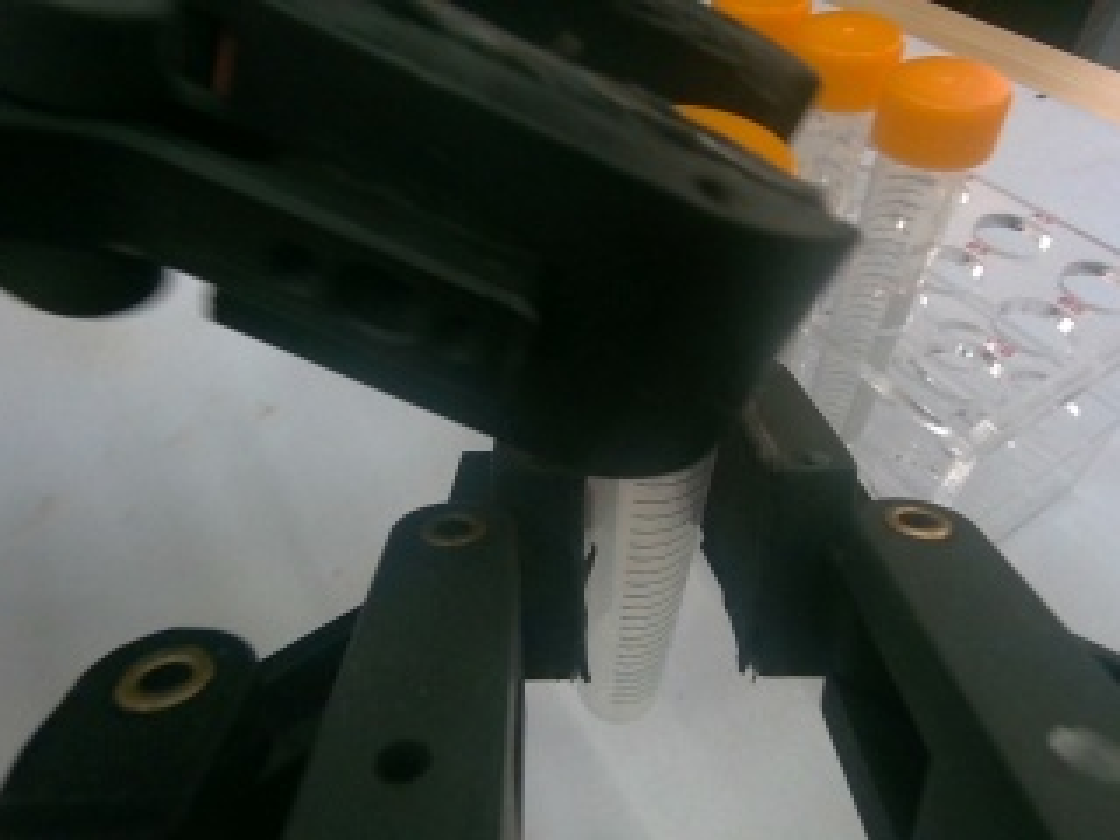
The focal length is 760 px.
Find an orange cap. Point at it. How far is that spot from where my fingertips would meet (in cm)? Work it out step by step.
Where the fingertips would meet: at (647, 464), depth ≈ 11.2 cm
Orange cap: at (946, 96), depth ≈ 12.5 cm
Forward = object depth − fingertip depth = 12.5 − 11.2 = 1.3 cm
Right of the fingertips ≈ 5.1 cm
Down from the fingertips ≈ -6.0 cm
Distance = √(forward² + right² + down²) = √(1.3² + 5.1² + (-6.0)²) = 8.0 cm
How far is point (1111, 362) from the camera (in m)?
0.154
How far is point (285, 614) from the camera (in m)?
0.198
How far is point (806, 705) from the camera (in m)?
0.180
